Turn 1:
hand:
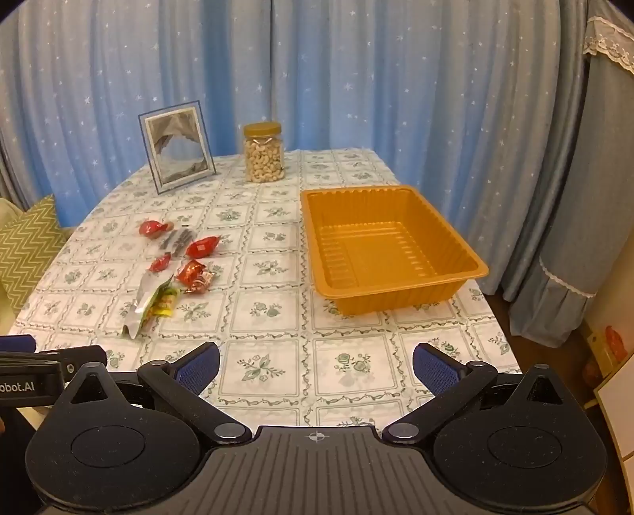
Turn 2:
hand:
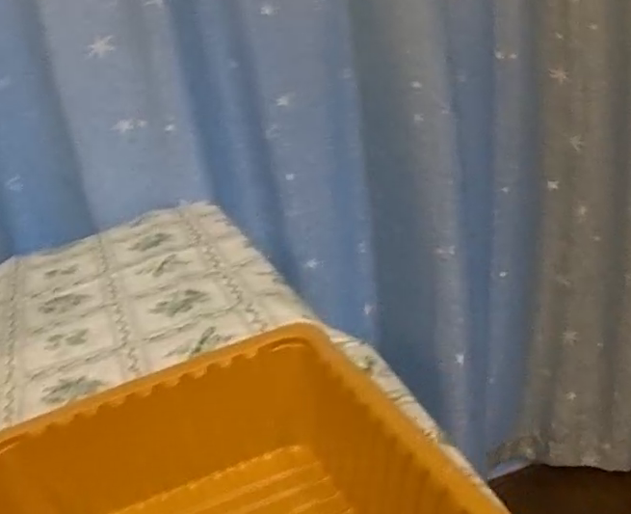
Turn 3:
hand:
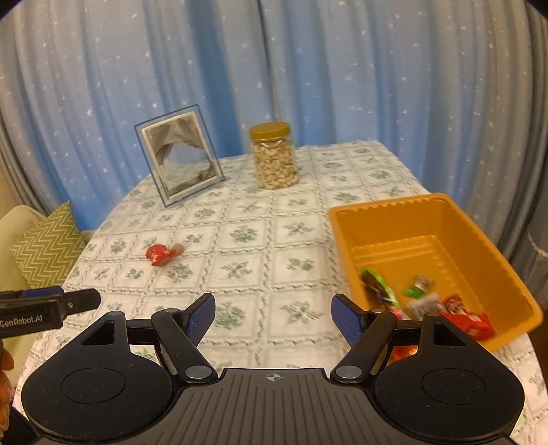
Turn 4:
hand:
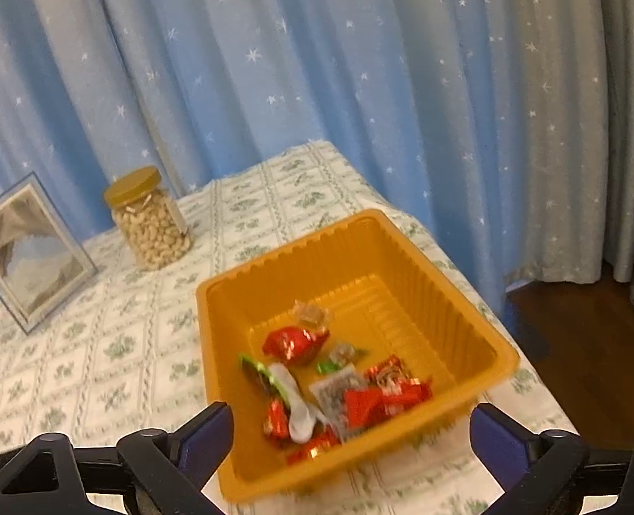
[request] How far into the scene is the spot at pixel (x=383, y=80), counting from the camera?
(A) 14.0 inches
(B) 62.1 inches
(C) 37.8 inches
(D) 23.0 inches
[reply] (C) 37.8 inches
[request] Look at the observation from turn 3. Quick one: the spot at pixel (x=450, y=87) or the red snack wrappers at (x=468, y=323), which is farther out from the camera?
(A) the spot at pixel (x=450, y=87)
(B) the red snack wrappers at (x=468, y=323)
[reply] (A) the spot at pixel (x=450, y=87)
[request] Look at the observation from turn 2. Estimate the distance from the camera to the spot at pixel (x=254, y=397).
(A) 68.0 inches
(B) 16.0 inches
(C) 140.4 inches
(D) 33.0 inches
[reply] (B) 16.0 inches
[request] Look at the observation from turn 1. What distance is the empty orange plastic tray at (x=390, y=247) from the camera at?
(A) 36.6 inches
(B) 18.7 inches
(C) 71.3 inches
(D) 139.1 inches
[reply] (B) 18.7 inches
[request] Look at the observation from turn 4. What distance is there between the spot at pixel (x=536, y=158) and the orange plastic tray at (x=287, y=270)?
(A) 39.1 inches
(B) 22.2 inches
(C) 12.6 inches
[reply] (A) 39.1 inches
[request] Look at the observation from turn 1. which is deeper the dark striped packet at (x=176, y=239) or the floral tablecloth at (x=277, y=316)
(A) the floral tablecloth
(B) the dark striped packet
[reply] (B) the dark striped packet
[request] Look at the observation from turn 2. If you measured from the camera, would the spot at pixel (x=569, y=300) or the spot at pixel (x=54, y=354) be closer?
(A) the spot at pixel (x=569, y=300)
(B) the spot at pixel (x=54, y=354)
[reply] (B) the spot at pixel (x=54, y=354)
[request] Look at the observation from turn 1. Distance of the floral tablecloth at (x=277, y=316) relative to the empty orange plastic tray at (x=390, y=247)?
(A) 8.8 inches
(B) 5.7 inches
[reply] (A) 8.8 inches
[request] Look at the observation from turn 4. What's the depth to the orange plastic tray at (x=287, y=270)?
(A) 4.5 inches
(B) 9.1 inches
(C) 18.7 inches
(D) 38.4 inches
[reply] (C) 18.7 inches
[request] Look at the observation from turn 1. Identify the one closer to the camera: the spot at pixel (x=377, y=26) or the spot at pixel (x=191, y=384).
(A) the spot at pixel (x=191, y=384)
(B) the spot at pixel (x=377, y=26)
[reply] (A) the spot at pixel (x=191, y=384)
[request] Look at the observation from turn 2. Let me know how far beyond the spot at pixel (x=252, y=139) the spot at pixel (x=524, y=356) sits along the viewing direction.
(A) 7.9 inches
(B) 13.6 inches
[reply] (B) 13.6 inches
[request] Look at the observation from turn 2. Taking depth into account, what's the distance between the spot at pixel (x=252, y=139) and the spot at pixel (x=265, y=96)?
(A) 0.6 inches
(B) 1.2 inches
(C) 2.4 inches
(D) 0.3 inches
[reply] (C) 2.4 inches
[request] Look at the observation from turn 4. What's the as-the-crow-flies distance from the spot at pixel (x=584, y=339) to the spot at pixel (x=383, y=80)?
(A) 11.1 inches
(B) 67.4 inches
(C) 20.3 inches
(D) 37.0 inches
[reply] (D) 37.0 inches
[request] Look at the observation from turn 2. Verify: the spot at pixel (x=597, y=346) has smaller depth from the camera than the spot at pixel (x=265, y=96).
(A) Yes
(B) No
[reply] (B) No
